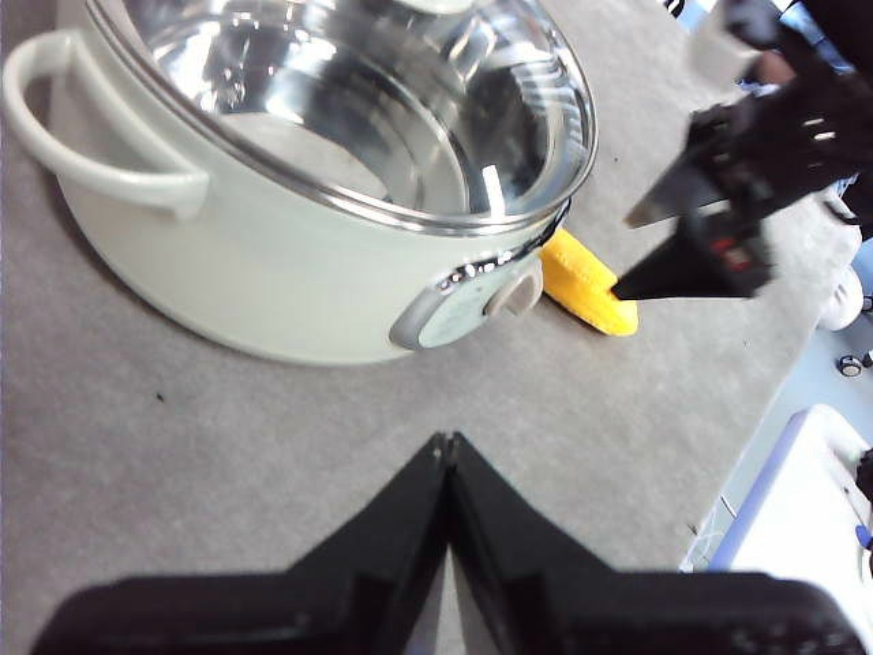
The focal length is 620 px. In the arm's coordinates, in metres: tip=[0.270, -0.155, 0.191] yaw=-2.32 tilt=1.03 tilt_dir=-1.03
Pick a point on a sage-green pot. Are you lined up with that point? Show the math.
Sage-green pot: pixel (261, 261)
Going straight down, the gripper lands at: (268, 613)
Offset right in the picture ≈ -0.041 m
Offset up in the picture ≈ 0.105 m
Picture right, in the arm's axes = (cos(yaw), sin(yaw)) = (cos(-2.32), sin(-2.32)) = (-0.681, -0.732)
Picture up, in the arm's axes = (-sin(yaw), cos(yaw)) = (0.732, -0.681)
Move = offset right × picture right + offset up × picture up = -0.041 × (-0.681, -0.732) + 0.105 × (0.732, -0.681) = (0.105, -0.041) m
New position = tip + move = (0.270, -0.155) + (0.105, -0.041) = (0.375, -0.196) m
Distance to move = √(0.105² + (-0.041)²) = 0.113 m
Lined up (within 0.02 m)? 0.113 ≥ 0.02, so no
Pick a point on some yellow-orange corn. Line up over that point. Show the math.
Yellow-orange corn: pixel (587, 288)
Going straight down, the gripper lands at: (268, 613)
Offset right in the picture ≈ 0.180 m
Offset up in the picture ≈ 0.218 m
Picture right, in the arm's axes = (cos(yaw), sin(yaw)) = (cos(-2.32), sin(-2.32)) = (-0.681, -0.732)
Picture up, in the arm's axes = (-sin(yaw), cos(yaw)) = (0.732, -0.681)
Move = offset right × picture right + offset up × picture up = 0.180 × (-0.681, -0.732) + 0.218 × (0.732, -0.681) = (0.037, -0.280) m
New position = tip + move = (0.270, -0.155) + (0.037, -0.280) = (0.307, -0.435) m
Distance to move = √(0.037² + (-0.280)²) = 0.282 m
Lined up before the move (within 0.02 m)? 0.282 ≥ 0.02, so no
